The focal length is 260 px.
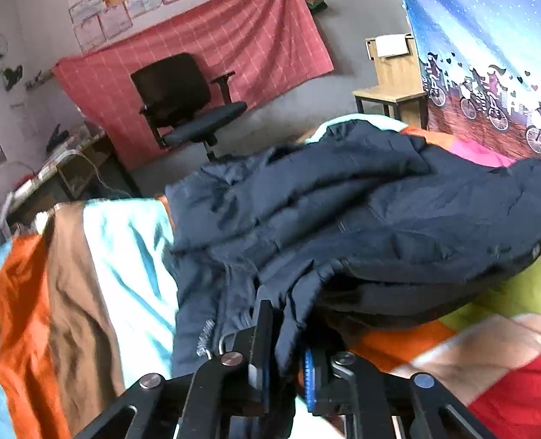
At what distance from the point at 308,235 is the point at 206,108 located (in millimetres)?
1635

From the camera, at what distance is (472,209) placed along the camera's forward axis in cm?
27.0

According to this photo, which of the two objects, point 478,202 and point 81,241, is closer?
point 478,202

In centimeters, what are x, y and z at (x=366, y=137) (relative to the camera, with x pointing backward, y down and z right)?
(-51.1, -17.8, 20.1)

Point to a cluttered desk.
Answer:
[58,165]

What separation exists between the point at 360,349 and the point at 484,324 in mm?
147

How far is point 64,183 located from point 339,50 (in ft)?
7.261

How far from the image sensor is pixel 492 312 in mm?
202

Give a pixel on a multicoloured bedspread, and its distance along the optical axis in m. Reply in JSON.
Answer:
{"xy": [66, 295], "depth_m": 0.386}

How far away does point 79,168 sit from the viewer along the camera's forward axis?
86.3 cm

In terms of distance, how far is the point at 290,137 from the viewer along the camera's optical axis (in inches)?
83.37

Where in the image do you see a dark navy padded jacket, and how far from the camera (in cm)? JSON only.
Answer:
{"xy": [366, 208], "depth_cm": 33.8}

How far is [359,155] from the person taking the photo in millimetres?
358

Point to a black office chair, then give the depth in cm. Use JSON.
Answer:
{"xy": [182, 97], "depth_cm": 148.7}

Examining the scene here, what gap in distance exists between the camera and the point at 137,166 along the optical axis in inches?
64.87

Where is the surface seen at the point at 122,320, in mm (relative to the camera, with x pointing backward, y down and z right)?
(-350, 156, -239)

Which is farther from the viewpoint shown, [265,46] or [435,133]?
[265,46]

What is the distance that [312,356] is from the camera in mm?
78

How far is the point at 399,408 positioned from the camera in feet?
0.182

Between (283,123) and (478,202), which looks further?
(283,123)

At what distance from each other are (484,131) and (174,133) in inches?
59.57

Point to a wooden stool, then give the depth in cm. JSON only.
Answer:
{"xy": [391, 76], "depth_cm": 128.4}
